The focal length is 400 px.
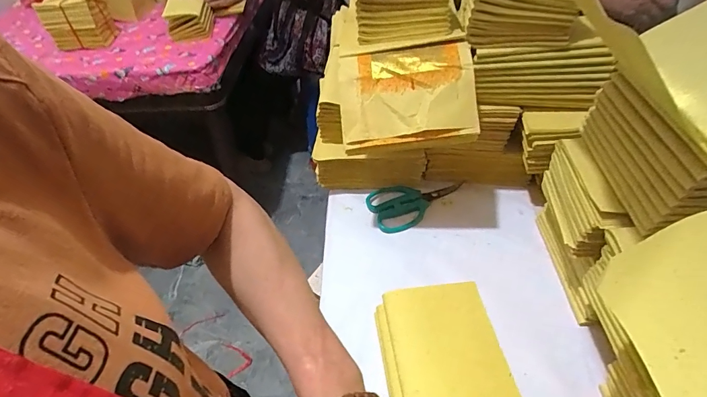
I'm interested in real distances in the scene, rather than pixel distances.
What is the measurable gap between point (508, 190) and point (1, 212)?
60.4 cm

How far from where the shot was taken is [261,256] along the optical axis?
1.084 ft

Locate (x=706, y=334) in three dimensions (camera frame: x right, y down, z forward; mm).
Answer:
(186, 71, 212)

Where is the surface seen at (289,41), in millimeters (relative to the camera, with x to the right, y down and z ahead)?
(-257, -635, 1627)

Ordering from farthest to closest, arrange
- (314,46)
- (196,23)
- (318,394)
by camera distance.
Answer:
(314,46) → (196,23) → (318,394)

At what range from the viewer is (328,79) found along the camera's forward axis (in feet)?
2.483

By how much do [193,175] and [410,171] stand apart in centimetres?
37.2

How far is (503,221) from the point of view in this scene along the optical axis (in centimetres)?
58.4

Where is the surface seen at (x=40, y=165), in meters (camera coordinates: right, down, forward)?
(-0.147, -0.016, 0.189)

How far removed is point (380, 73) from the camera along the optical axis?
0.499m

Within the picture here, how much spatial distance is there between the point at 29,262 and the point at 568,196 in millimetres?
456

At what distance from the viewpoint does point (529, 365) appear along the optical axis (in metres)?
0.430

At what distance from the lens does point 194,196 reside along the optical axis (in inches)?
11.53

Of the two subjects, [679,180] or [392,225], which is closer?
[679,180]

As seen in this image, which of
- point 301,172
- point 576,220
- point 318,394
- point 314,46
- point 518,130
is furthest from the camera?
point 301,172

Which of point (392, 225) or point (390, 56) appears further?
point (392, 225)

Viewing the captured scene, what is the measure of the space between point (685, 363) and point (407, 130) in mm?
329

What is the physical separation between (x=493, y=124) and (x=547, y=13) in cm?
14.5

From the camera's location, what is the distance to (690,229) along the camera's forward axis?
0.265 m

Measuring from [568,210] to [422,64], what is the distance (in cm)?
23.7

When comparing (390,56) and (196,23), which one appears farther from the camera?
(196,23)

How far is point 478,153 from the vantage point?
59.8cm

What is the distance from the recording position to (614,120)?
390mm
